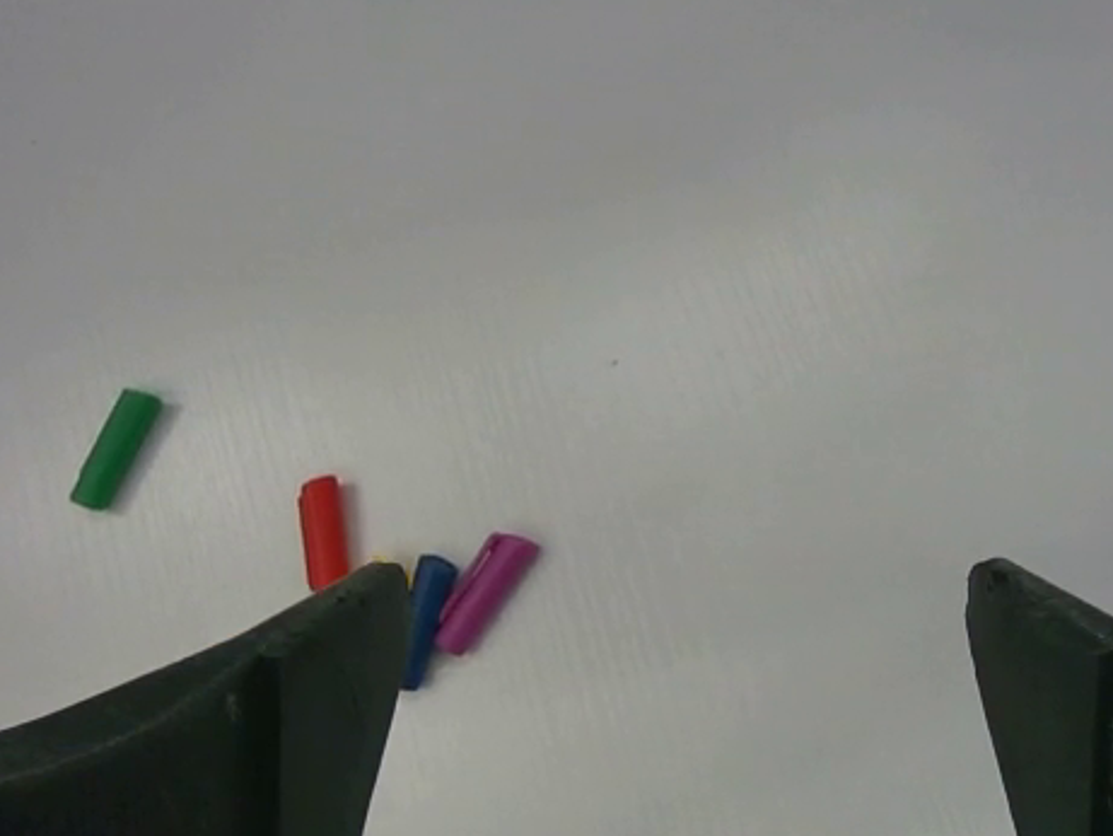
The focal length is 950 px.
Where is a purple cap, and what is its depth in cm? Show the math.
Pixel: (508, 554)
Opposite edges: (445, 648), (518, 538)
Size in the image = sqrt((518 - 445)^2 + (648 - 538)^2) = 132 px
Actual size: about 4.0 cm
Depth = focal length * actual size / size in the image = 950 * 4.0 / 132 = 28.8 cm
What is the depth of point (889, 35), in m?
0.324
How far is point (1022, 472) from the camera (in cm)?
29.7
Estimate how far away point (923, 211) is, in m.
0.313
